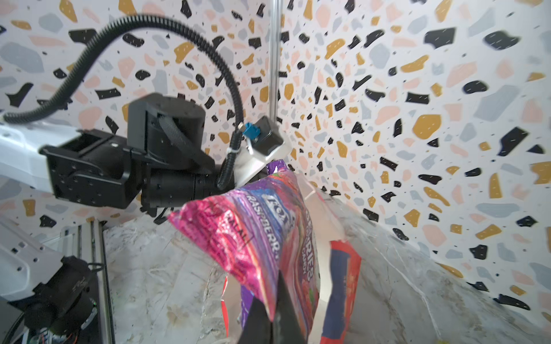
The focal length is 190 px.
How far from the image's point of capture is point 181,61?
0.621 metres

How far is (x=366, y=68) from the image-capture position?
0.568 meters

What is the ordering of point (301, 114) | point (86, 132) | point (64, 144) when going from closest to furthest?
point (64, 144), point (86, 132), point (301, 114)

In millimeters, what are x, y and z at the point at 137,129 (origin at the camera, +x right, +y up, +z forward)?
(-135, 39, 194)

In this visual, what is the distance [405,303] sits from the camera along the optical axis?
45.2cm

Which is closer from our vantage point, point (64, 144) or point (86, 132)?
point (64, 144)

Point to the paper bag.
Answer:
[325, 220]

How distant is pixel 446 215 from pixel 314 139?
46.4 centimetres

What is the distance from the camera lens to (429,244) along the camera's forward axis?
56.9cm

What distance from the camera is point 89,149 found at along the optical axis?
21.3cm

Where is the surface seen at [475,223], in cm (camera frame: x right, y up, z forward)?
(50.7, -12.1, 47.5)

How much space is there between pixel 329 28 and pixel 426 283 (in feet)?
2.421

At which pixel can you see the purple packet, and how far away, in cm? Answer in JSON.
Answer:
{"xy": [262, 232], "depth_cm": 7.9}

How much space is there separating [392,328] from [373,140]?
459 millimetres

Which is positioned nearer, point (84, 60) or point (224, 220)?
point (224, 220)

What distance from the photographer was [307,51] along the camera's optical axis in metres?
0.698

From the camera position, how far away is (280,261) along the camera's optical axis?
81mm

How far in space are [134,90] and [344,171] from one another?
73.6 centimetres

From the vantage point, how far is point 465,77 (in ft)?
1.381
